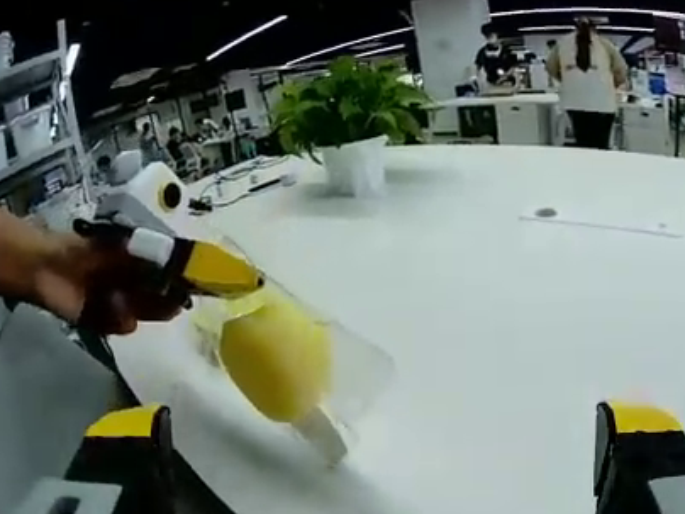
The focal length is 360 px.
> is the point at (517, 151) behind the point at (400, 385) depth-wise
yes
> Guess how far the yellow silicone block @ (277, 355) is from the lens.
Its depth is about 18.6cm.
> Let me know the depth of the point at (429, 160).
About 113.8cm from the camera.
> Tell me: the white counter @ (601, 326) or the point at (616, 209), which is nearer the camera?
That's the white counter @ (601, 326).
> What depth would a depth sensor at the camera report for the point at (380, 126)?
I'd estimate 75.8cm.
